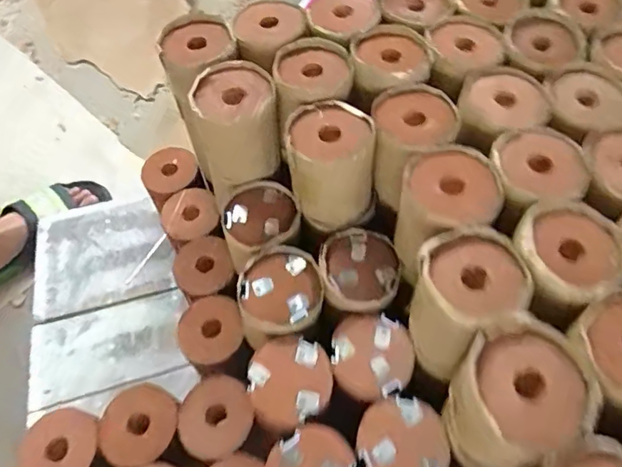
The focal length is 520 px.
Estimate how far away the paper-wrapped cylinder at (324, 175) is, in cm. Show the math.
Endpoints: (329, 101), (329, 233)
Real span ≈ 13.7 cm
Apparent span = 233 − 101 = 132 px
Distance from the camera = focal length × real span / apparent span = 520 × 13.7 / 132 = 54.0 cm
